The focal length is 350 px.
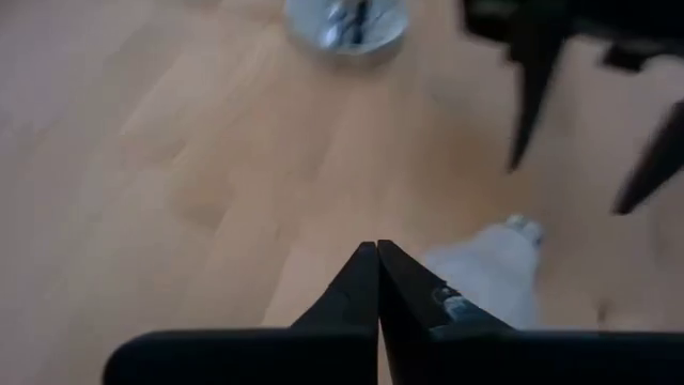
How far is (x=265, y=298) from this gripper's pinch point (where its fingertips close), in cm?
8.2

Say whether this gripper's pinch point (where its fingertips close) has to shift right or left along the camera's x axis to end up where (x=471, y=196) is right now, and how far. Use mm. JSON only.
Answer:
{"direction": "right", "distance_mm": 66}

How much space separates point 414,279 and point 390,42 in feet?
0.744

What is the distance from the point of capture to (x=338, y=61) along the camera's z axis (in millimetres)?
245

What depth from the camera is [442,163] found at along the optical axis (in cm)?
21.6

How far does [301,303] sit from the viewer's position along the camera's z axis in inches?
6.66

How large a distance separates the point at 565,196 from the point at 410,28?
0.549ft

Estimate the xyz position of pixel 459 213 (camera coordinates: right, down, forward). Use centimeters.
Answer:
(6.7, 1.0, 20.2)

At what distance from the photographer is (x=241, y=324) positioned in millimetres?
162

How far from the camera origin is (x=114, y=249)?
0.170 meters

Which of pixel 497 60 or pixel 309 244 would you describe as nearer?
pixel 309 244

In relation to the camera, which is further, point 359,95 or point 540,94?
point 359,95

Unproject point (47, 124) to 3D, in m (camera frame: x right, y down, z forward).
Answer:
(-0.169, -0.041, 0.196)

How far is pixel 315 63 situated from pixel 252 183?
102 millimetres

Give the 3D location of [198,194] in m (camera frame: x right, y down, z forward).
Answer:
(-0.079, -0.001, 0.188)

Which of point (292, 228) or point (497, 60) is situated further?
point (497, 60)

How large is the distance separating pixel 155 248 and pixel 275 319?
70mm

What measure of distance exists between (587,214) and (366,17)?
0.671 ft

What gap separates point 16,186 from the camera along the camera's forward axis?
0.584 feet

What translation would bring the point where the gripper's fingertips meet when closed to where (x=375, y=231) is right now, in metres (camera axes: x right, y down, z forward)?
(0.007, 0.001, 0.081)

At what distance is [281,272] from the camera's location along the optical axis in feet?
0.573

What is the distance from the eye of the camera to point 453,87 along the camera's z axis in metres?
0.247

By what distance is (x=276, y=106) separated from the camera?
0.723 ft

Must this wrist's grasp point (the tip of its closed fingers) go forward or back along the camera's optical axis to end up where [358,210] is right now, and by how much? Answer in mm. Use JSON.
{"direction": "forward", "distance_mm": 85}

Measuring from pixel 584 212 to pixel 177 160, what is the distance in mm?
245
